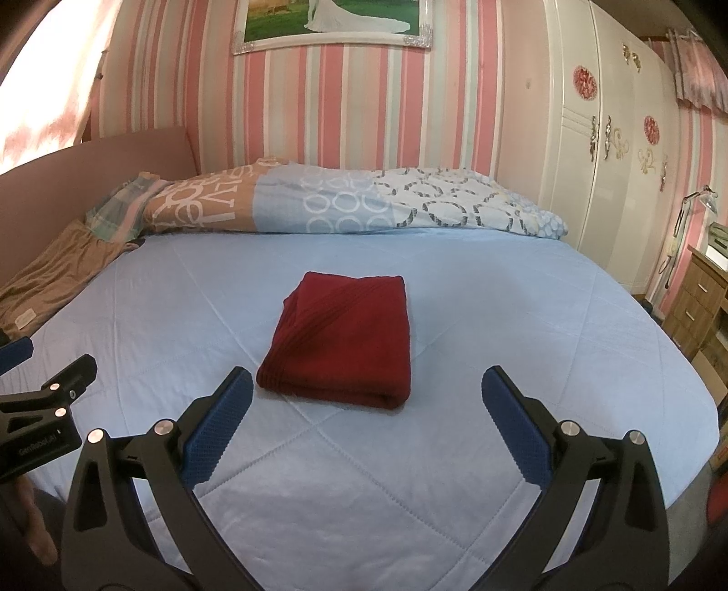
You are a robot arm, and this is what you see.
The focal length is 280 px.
I want to know how far the spot at [512, 124] is from the camera. I need it in centimetres. Answer in a sentence. The estimated depth of the spot at [512, 124] from the camera is 140cm.
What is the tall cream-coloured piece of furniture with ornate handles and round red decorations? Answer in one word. Wardrobe
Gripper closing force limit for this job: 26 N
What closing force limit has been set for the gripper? 26 N
does the blue bed located at [500, 318] sit closer to the lens than the spot at [184, 336] does
True or false? false
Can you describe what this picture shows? A folded dark red knit item lies on a light blue bed in a bedroom with striped wallpaper, with black gripper fingers in the foreground.
what is distance of the spot at [430, 164] to the camera
I need it in centimetres. Answer in a sentence. The spot at [430, 164] is at a depth of 174cm.
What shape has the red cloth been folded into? It is folded into a roughly rectangular shape.
